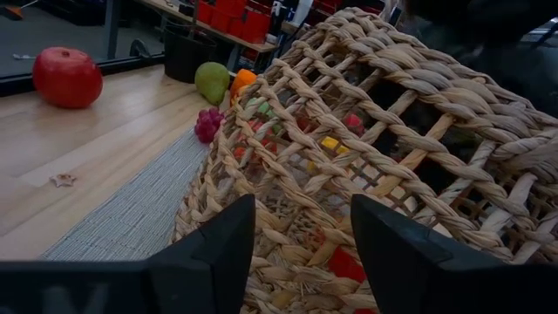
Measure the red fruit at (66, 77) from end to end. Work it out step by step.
Actual span ≈ 8.3 cm
Edge pixels: (62, 106), (72, 48)
Span in pixels = √((72 - 62)² + (106 - 48)²) = 59 px
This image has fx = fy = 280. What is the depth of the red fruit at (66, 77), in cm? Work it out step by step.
Depth = focal length × actual span / span in pixels = 280 × 8.3 / 59 = 39.4 cm
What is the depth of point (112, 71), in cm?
57.1
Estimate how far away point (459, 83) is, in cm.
13.6
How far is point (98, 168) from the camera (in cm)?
32.1
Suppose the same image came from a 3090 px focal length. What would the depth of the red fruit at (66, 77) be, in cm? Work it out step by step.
Depth = focal length × actual span / span in pixels = 3090 × 8.3 / 59 = 434.7 cm
